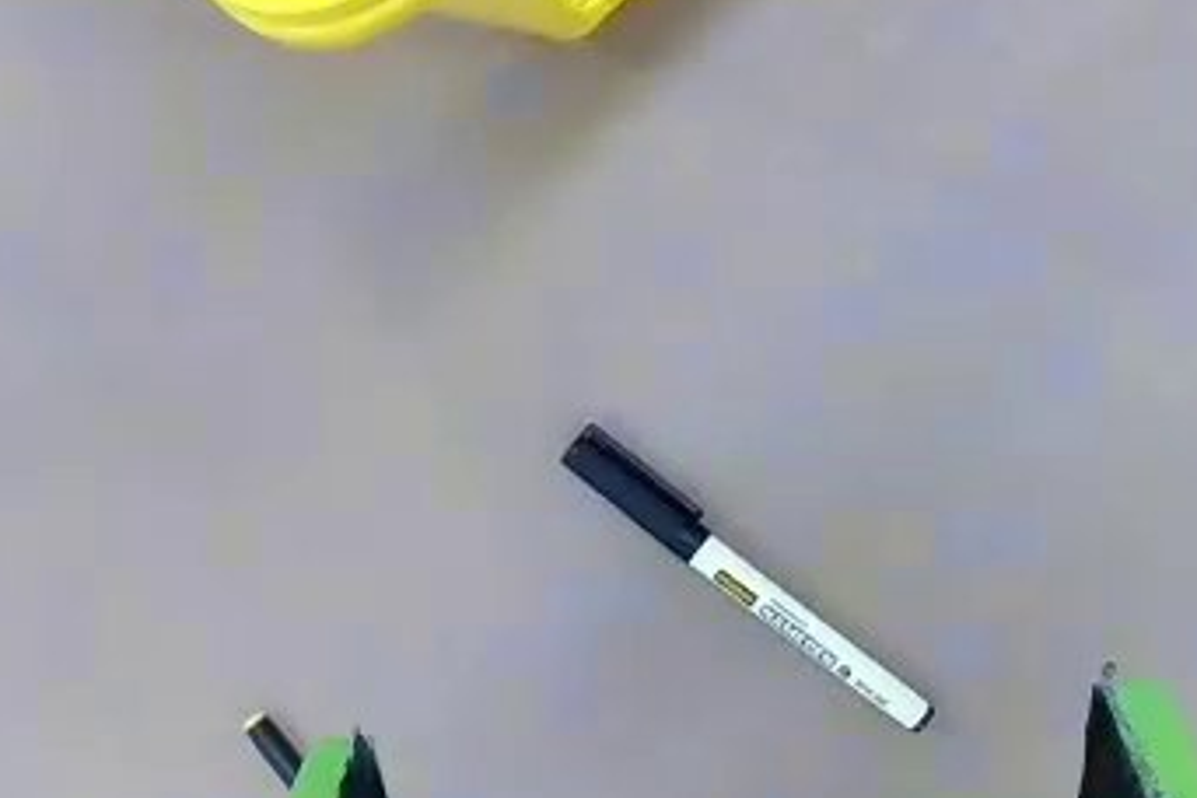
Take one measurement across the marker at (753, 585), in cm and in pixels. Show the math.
Physical span ≈ 14.0 cm
Edges: (575, 439), (923, 726)
Span in the image = √((923 - 575)² + (726 - 439)²) = 451 px
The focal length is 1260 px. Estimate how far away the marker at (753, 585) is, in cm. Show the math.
Depth = focal length × physical span / span in the image = 1260 × 14.0 / 451 = 39.1 cm
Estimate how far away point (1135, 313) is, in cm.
36.8
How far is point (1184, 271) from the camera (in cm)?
36.5
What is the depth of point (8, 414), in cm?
43.3
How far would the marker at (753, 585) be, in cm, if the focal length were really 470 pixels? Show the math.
Depth = focal length × physical span / span in the image = 470 × 14.0 / 451 = 14.6 cm
